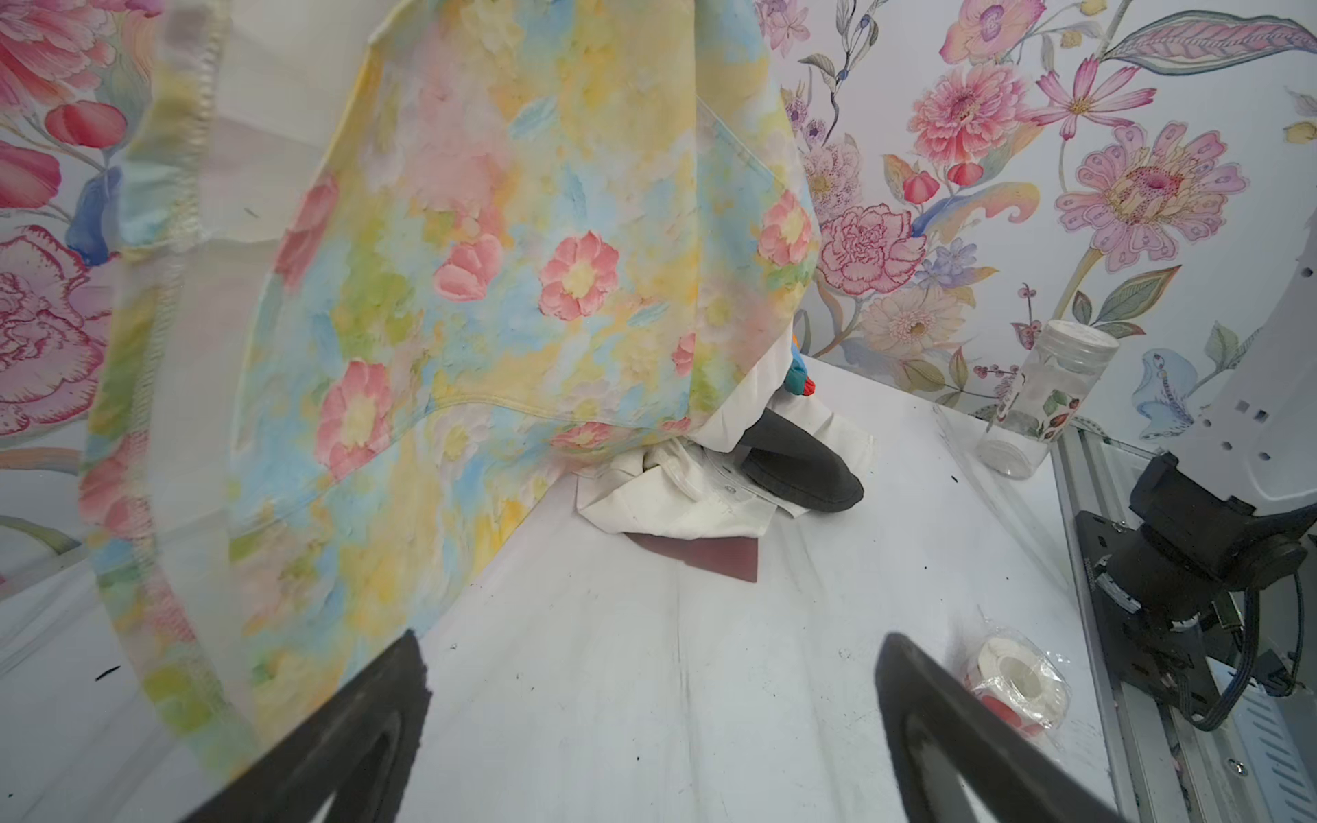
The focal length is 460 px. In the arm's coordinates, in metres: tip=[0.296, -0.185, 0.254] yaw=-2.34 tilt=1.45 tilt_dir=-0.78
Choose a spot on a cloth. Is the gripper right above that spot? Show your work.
Cloth: at (528, 287)
Spot straight below the gripper: below the image
Error right in the image ≈ -0.075 m
Error up in the image ≈ 0.232 m
Image right, in the arm's axes = (cos(yaw), sin(yaw)) = (cos(-2.34), sin(-2.34)) = (-0.696, -0.718)
Image up, in the arm's axes = (-sin(yaw), cos(yaw)) = (0.718, -0.696)
Move = error right × image right + error up × image up = -0.075 × (-0.696, -0.718) + 0.232 × (0.718, -0.696) = (0.219, -0.108) m
Target = tip + move = (0.296, -0.185) + (0.219, -0.108) = (0.515, -0.293) m
Length of the move = √(0.219² + (-0.108)²) = 0.244 m
Lined up (within 0.02 m)? 0.244 ≥ 0.02, so no
